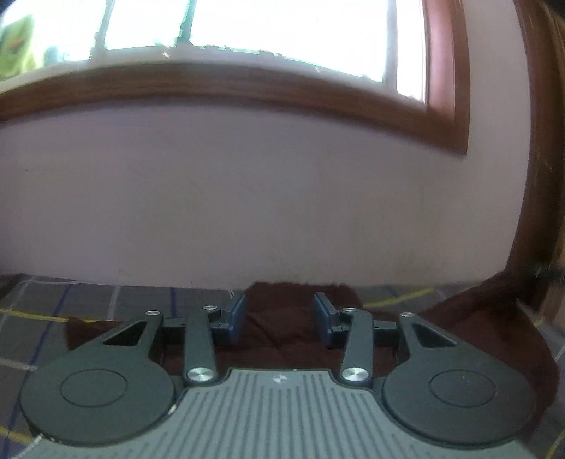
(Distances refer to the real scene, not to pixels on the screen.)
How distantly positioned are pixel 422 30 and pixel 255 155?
2.111 feet

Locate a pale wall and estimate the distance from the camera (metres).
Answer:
[247, 194], 0.423 metres

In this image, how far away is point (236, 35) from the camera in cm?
42.5

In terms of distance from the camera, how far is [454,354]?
0.198 feet

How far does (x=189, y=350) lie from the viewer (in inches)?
2.73

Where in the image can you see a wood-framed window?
(247, 85)

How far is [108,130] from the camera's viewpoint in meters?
0.328

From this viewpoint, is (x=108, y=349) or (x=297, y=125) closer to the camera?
(x=108, y=349)

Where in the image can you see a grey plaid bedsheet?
(88, 304)

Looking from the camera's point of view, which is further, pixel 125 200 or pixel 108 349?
pixel 125 200

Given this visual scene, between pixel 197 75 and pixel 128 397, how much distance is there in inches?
16.20

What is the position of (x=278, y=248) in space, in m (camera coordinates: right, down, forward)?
(-0.007, 0.024, 0.463)

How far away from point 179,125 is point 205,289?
284mm

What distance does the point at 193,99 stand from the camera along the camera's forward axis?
35.3cm

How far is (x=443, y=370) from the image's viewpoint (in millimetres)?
54

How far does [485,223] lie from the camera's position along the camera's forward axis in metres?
0.608

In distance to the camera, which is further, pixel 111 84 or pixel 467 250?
pixel 467 250

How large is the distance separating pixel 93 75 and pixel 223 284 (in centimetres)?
43.4

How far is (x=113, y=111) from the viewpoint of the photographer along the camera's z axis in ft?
1.054

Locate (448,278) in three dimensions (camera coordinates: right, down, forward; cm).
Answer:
(45.8, 12.0, 61.4)

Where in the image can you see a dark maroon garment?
(283, 318)
